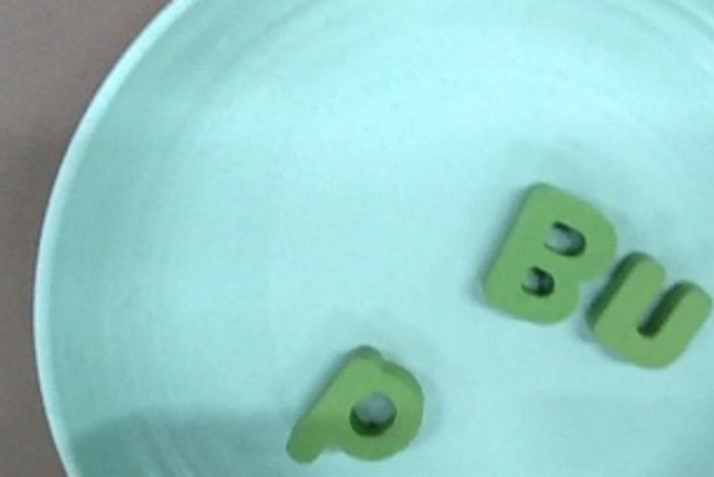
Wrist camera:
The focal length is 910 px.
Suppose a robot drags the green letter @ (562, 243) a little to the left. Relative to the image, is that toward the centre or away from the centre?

toward the centre

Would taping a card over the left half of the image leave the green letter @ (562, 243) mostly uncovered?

yes

